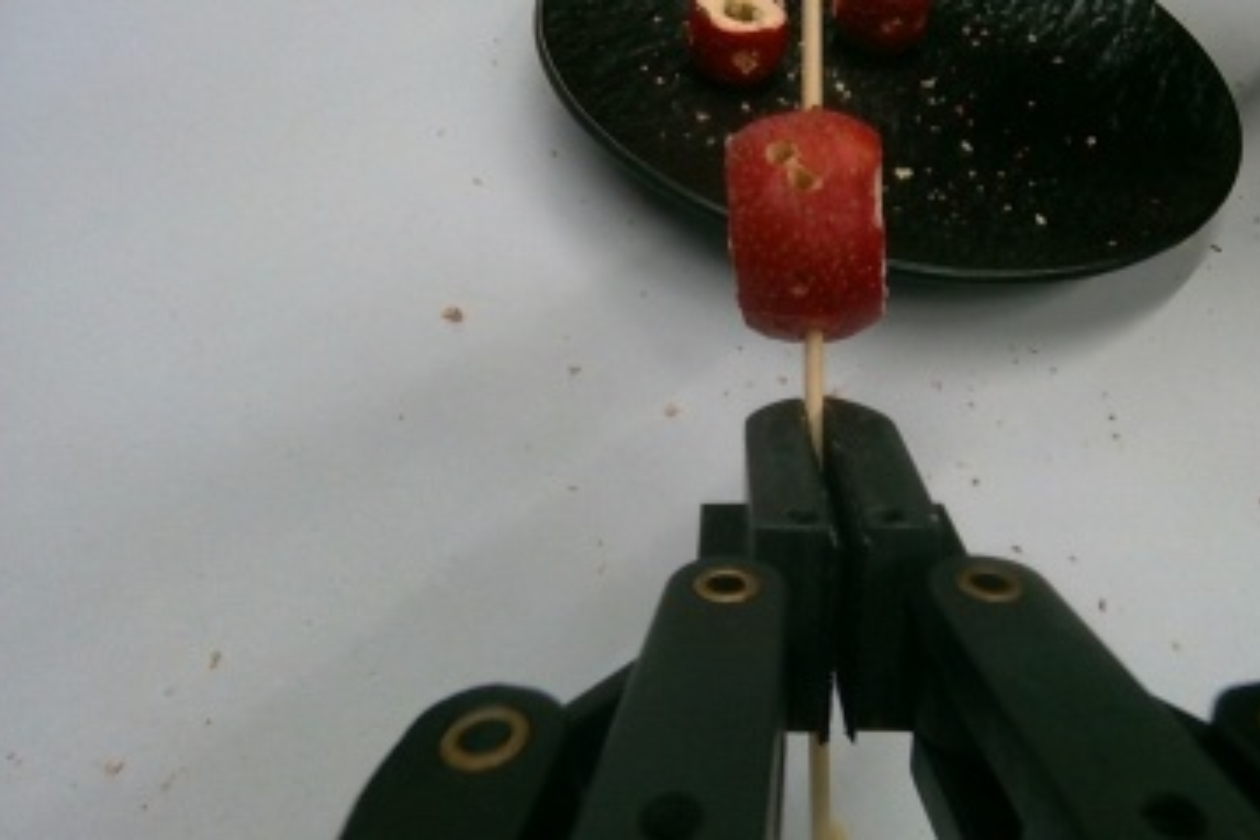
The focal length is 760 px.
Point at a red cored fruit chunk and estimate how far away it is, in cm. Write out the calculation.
Pixel: (803, 152)
Edges: (801, 113), (810, 330)
Size in the image = sqrt((810 - 801)^2 + (330 - 113)^2) = 217 px
Actual size: about 2.3 cm
Depth = focal length * actual size / size in the image = 760 * 2.3 / 217 = 8.1 cm
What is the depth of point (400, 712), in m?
0.126
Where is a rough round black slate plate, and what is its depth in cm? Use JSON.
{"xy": [1051, 113], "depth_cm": 23.4}
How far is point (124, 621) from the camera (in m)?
0.130
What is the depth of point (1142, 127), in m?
0.226
